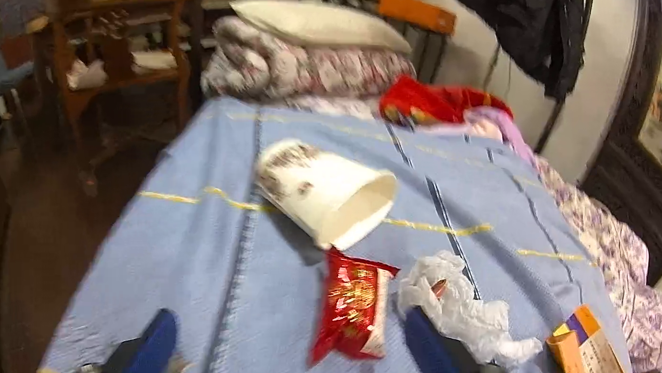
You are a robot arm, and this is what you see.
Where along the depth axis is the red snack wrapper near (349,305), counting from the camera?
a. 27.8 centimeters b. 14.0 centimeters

b

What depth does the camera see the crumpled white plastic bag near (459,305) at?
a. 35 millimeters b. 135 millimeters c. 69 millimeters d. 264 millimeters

b

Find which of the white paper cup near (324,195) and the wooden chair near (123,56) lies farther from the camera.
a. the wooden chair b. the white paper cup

a

